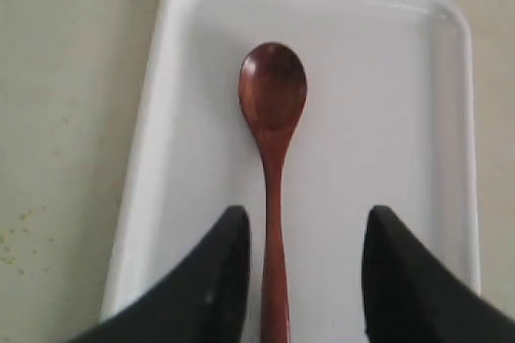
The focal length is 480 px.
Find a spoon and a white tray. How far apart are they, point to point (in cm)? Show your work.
Spoon: pixel (273, 82), depth ≈ 27.9 cm
White tray: pixel (385, 134), depth ≈ 29.4 cm
Difference in the image plane ≈ 7.4 cm
Depth difference = 29.4 − 27.9 = 1.5 cm
Total distance = √(difference in the image plane² + depth difference²) = √(7.4² + 1.5²) = 7.6 cm
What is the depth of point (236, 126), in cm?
28.4
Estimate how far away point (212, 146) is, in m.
0.279
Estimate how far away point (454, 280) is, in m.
0.084
